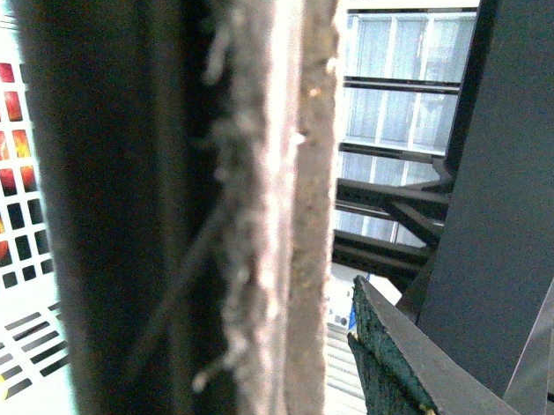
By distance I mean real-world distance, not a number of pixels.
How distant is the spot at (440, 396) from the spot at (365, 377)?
2.8 cm
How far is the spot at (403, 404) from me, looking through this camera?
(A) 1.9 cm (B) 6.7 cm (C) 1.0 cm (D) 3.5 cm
(B) 6.7 cm
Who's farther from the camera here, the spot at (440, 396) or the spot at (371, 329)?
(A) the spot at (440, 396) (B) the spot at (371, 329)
(B) the spot at (371, 329)
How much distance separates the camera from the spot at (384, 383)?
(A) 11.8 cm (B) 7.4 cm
(B) 7.4 cm
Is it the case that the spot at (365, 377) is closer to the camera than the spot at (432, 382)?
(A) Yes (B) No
(B) No
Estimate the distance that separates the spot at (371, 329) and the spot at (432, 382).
2.0 cm
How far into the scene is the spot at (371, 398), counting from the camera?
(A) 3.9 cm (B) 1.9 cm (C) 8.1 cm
(C) 8.1 cm
